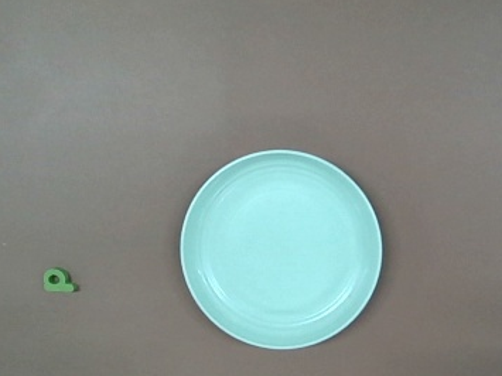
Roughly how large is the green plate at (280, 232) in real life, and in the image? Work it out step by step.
Physical size: about 19.7 cm
Opposite edges: (181, 249), (381, 249)
Apparent size = 381 - 181 = 200 px
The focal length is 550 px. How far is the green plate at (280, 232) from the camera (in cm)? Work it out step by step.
Distance from the camera = focal length * physical size / apparent size = 550 * 19.7 / 200 = 54.2 cm
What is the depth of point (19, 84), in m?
0.550
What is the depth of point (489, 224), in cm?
54.8
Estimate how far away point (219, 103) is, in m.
0.544
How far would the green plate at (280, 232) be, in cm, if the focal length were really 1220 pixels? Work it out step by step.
Distance from the camera = focal length * physical size / apparent size = 1220 * 19.7 / 200 = 120.2 cm
